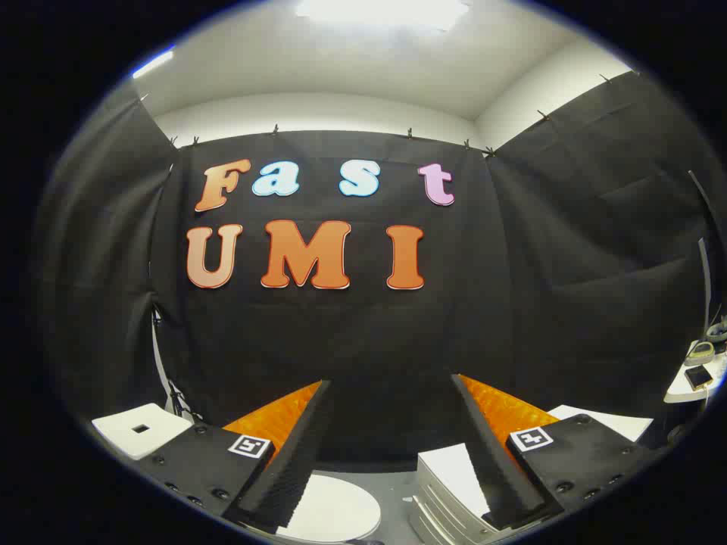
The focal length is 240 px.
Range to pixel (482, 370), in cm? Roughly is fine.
97 centimetres
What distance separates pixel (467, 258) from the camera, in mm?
1085 millimetres
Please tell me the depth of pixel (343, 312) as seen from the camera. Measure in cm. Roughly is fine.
104 centimetres
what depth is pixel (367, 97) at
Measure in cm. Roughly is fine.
178 centimetres
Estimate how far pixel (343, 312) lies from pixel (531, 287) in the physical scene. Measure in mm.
869 millimetres
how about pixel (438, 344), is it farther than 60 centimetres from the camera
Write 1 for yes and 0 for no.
1
